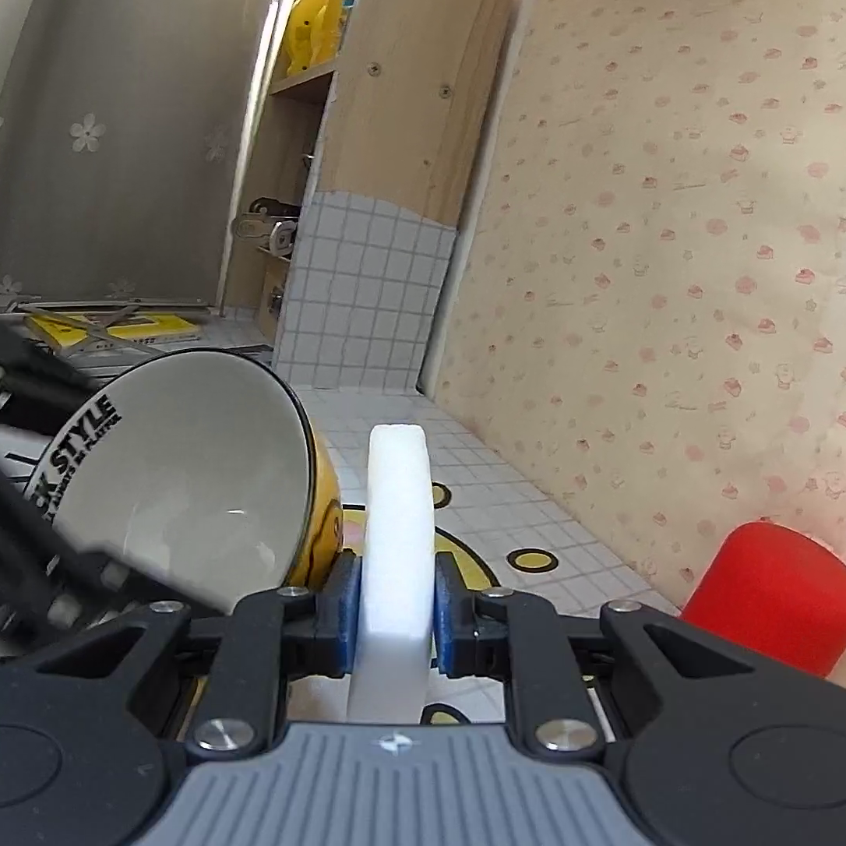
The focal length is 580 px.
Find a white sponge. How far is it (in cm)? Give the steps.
Pixel: (397, 512)
Opposite edges: (360, 572), (435, 578)
Apparent size = √((435 − 360)² + (578 − 572)²) = 75 px
True size ≈ 1.5 cm
Distance = focal length × true size ÷ apparent size = 580 × 1.5 ÷ 75 = 11.6 cm
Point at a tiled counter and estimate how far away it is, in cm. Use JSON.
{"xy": [475, 481], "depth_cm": 38.0}
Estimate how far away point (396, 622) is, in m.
0.105
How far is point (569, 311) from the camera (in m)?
0.365
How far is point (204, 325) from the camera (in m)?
0.555
